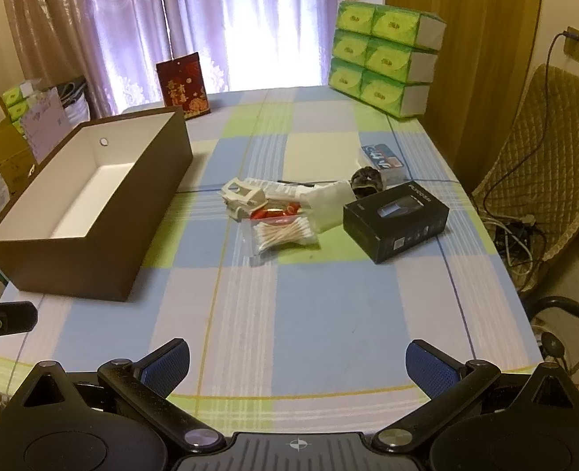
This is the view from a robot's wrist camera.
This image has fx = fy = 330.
line length the cotton swab bag seen at column 281, row 234 to the open brown box seen at column 87, row 262: 23.8 centimetres.
shallower of the cotton swab bag seen at column 281, row 234 and the open brown box seen at column 87, row 262: The open brown box.
closer: the spot at pixel column 14, row 259 or the spot at pixel column 500, row 118: The spot at pixel column 14, row 259.
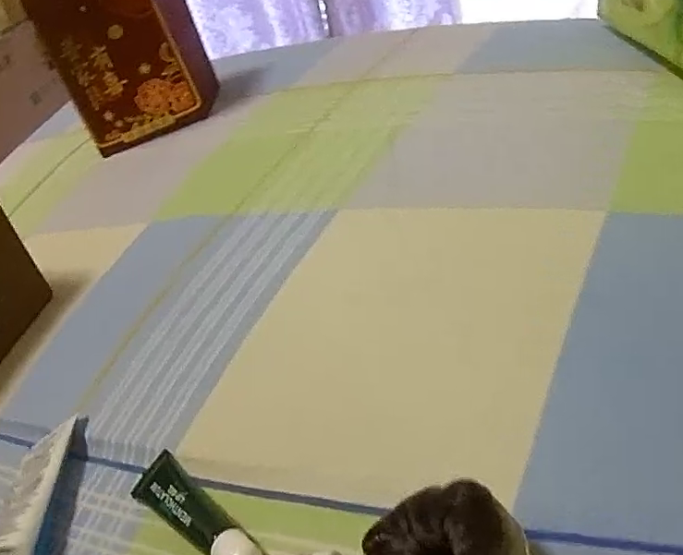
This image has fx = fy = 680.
line length the spot at pixel column 342, row 272 to the dark green tube seen at column 187, row 504: 13.1 centimetres.
shallower of the checked cloth seen at column 455, row 305 and the dark green tube seen at column 187, row 504: The dark green tube.
closer: the spot at pixel column 143, row 162 or the spot at pixel column 121, row 317: The spot at pixel column 121, row 317.
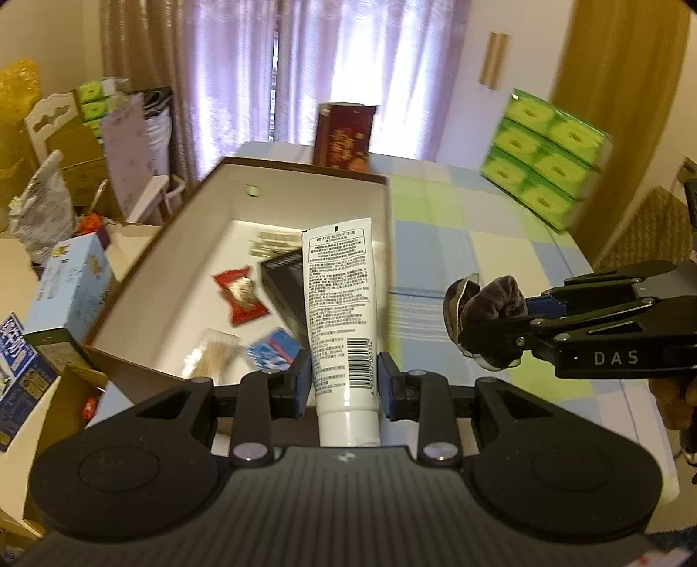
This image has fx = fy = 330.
line length the white cream tube seen at column 340, row 301 to the red candy wrapper seen at column 240, row 295: 24.4 centimetres.
shallower of the checked tablecloth seen at column 478, row 262 and the black packet seen at column 283, row 284: The black packet.
closer: the blue sachet seen at column 275, row 351 or the spot at pixel column 518, row 163: The blue sachet seen at column 275, row 351.
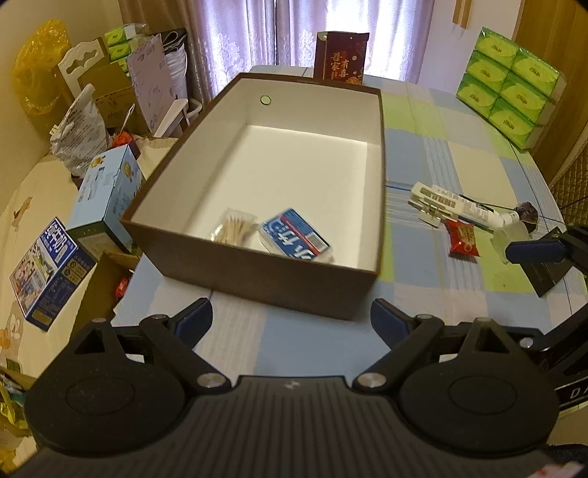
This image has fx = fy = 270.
line length the spot at pixel column 73, row 265 to the blue tissue pack seen at column 296, row 239: 62.3 centimetres.
shallower of the blue tissue pack seen at column 296, row 239 and the red gift bag seen at column 340, row 55: The blue tissue pack.
closer: the white tube seen at column 474, row 211 or the spot at pixel column 73, row 265: The white tube seen at column 474, row 211.
